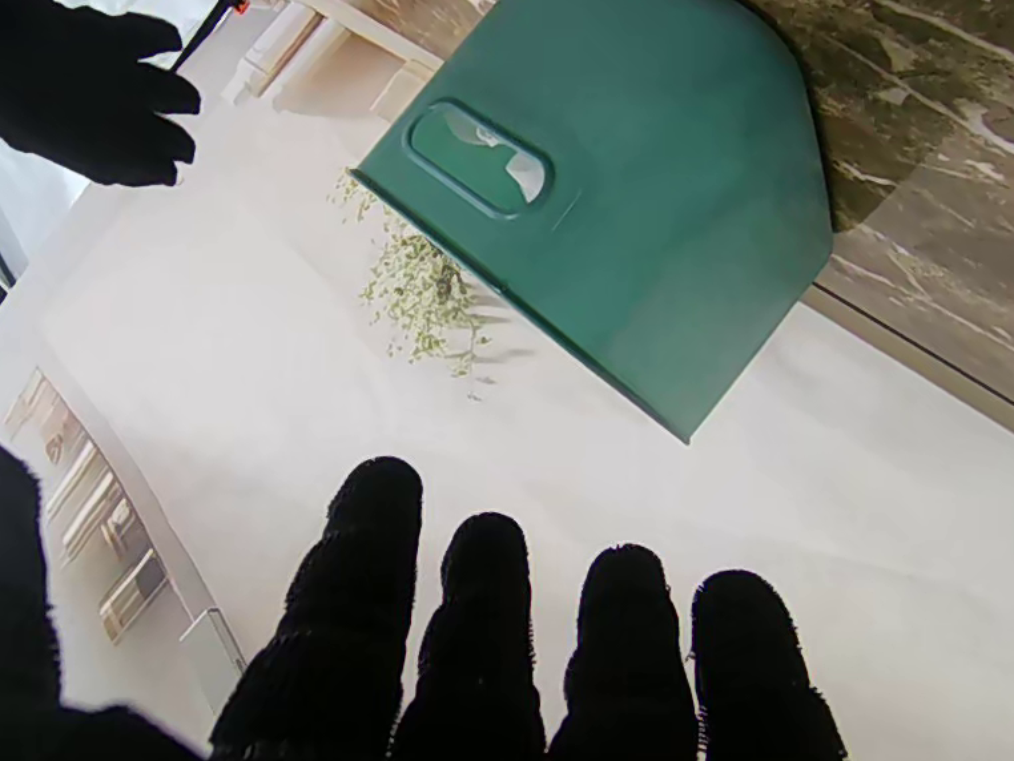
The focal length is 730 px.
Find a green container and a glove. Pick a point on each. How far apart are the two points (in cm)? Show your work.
Green container: at (602, 162), depth: about 27.5 cm
Glove: at (27, 63), depth: about 28.3 cm
Difference across the image: about 22.7 cm
Depth difference = 28.3 - 27.5 = 0.8 cm
Distance = sqrt(difference across the image^2 + depth difference^2) = sqrt(22.7^2 + 0.8^2) = 22.7 cm
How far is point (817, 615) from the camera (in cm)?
53.7
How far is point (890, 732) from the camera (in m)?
0.495
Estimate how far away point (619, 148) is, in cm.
27.5
